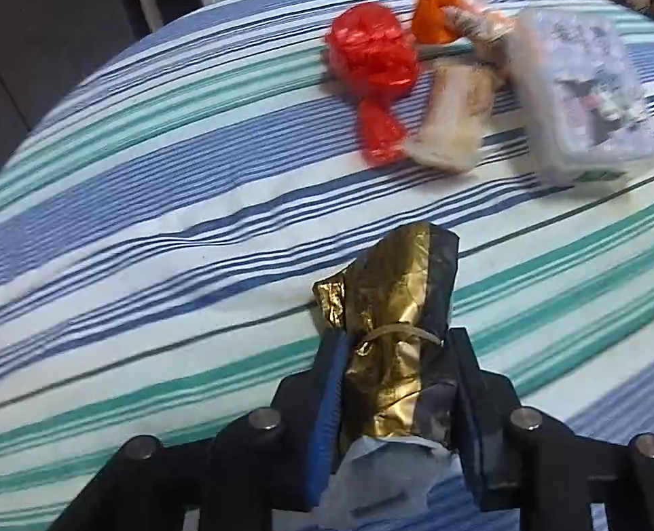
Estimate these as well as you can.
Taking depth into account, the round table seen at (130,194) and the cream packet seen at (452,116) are 7 inches apart.
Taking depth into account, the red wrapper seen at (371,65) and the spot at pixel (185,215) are 5 inches apart.
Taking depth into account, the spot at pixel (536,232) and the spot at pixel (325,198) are 4 inches apart.
